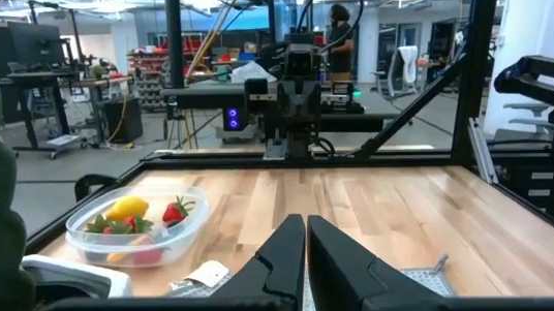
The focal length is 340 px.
Q: Depth of the surface at [88, 30] from the viewer?
A. 418.4 centimeters B. 807.1 centimeters
A: A. 418.4 centimeters
Q: Depth of the surface at [30, 159] from the viewer?
A. 292.3 centimeters B. 133.8 centimeters
A: A. 292.3 centimeters
Q: Depth of the surface at [90, 183] from the viewer?
A. 17.3 centimeters B. 70.3 centimeters C. 8.6 centimeters D. 34.8 centimeters
A: B. 70.3 centimeters
Q: Depth of the surface at [278, 245] from the viewer?
A. 14.3 centimeters B. 25.5 centimeters C. 8.0 centimeters
A: C. 8.0 centimeters
Q: Depth of the surface at [118, 149] from the viewer?
A. 545.4 centimeters B. 307.6 centimeters
A: B. 307.6 centimeters
